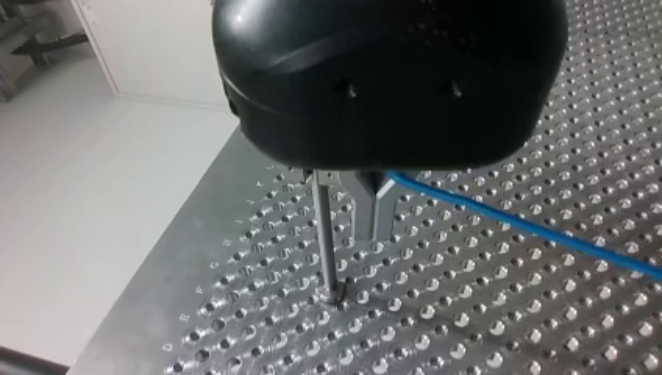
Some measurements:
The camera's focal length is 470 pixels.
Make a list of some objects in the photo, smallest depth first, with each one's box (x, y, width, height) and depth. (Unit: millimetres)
1. metal rod: [312, 170, 30, 133], 295 mm
2. white cabinet: [72, 0, 154, 109], 1519 mm

